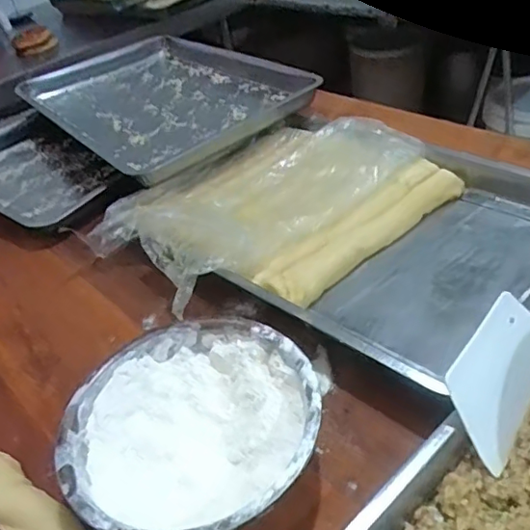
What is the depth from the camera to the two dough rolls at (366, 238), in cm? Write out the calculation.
Opposite edges: (274, 293), (445, 169)
Real size across the view ≈ 27.6 cm
Apparent size = √((445 - 274)² + (293 - 169)²) = 211 px
Focal length ≈ 560 px
Distance = focal length × real size / apparent size = 560 × 27.6 / 211 = 73.3 cm
